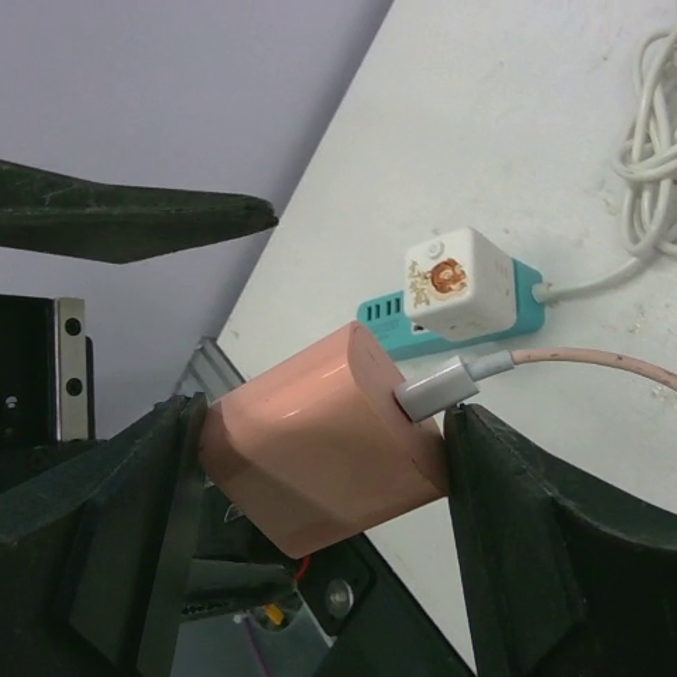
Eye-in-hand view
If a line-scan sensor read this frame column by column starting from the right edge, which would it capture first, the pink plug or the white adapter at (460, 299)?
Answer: The white adapter
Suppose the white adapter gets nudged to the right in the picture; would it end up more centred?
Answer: No
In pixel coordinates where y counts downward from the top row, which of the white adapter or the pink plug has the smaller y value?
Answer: The white adapter
